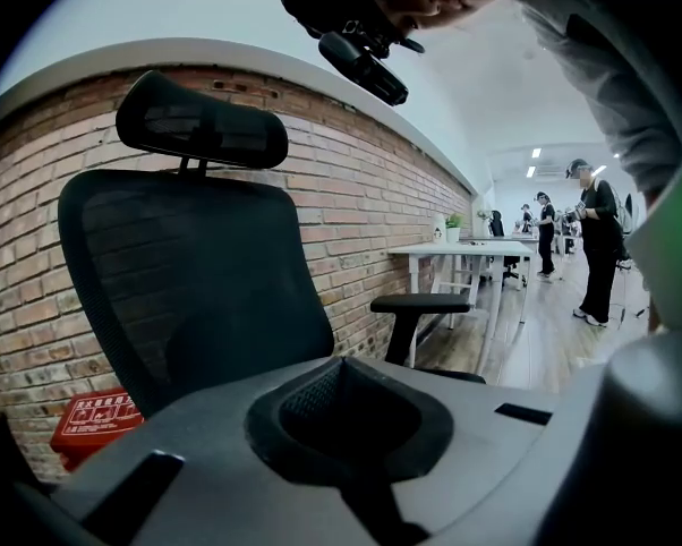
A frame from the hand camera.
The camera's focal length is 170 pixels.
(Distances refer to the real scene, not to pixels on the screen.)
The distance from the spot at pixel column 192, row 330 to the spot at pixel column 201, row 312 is 35 mm.
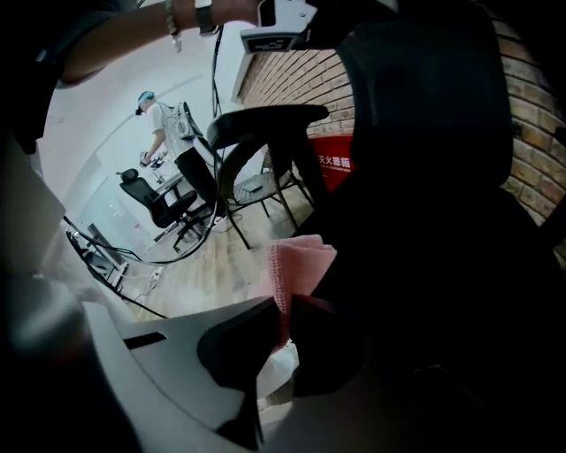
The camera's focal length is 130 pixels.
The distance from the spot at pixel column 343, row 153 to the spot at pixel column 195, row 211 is 2346 mm.
